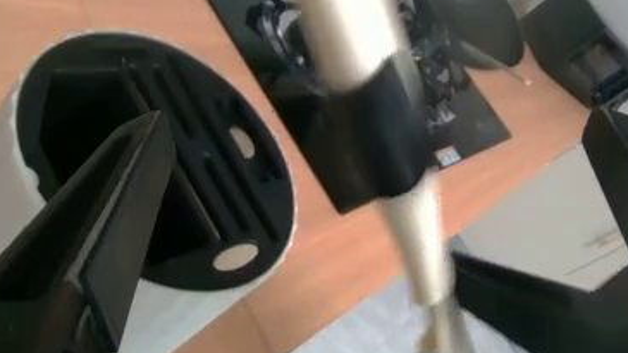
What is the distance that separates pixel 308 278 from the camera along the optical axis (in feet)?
1.848

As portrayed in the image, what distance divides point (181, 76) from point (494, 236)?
2009mm

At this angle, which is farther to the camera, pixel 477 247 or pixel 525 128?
pixel 477 247

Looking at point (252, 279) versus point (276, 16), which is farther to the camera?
point (276, 16)

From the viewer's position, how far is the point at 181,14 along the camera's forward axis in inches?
24.49

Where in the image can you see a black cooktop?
(307, 24)

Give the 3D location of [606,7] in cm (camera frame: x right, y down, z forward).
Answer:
(103.7, -59.7, 190.8)

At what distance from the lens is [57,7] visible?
1.723 feet

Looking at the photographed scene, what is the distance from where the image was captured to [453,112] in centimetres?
98.9

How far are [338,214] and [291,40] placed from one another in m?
0.237

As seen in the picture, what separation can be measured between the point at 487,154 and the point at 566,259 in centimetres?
117.4

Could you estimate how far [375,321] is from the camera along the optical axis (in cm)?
181.1

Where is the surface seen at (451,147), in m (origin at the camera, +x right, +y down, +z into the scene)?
(0.228, -0.049, 0.920)

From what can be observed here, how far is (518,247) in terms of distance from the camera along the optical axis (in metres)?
2.077

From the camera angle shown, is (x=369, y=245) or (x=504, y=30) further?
(x=504, y=30)

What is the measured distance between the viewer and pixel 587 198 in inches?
74.09

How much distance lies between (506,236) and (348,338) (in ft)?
2.574

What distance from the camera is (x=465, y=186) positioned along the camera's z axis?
0.892 m
